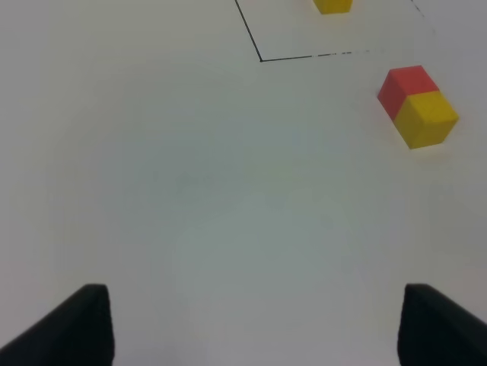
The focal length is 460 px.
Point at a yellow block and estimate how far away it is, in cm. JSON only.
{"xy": [424, 120], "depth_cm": 43.6}
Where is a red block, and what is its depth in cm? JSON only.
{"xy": [405, 81], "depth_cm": 46.3}
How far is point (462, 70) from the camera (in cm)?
54.7
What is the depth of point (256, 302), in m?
0.349
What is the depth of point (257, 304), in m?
0.347
